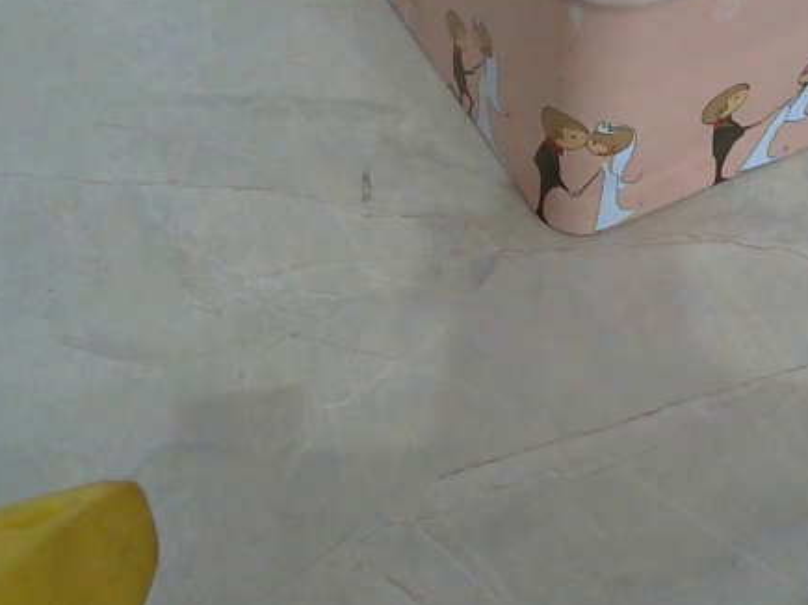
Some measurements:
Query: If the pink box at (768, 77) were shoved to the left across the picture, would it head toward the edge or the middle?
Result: The middle
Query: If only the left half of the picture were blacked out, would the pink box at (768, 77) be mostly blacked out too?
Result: No
